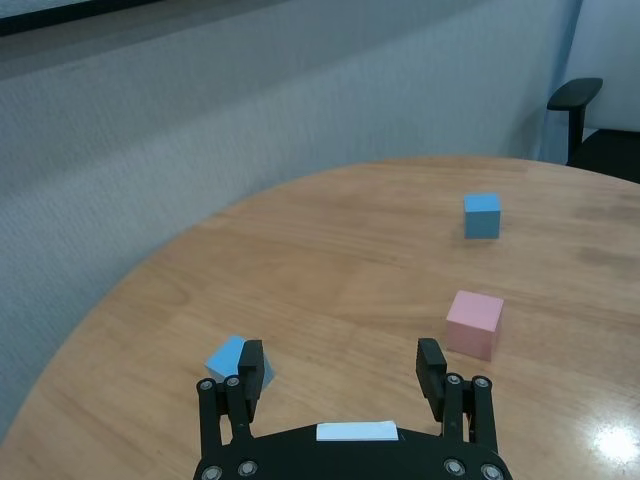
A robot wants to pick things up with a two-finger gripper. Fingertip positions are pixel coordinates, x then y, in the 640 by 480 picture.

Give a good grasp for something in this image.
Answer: [[436, 323], [515, 343]]

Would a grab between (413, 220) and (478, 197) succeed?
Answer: No

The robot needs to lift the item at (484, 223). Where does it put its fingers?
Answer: [[451, 224], [510, 222]]

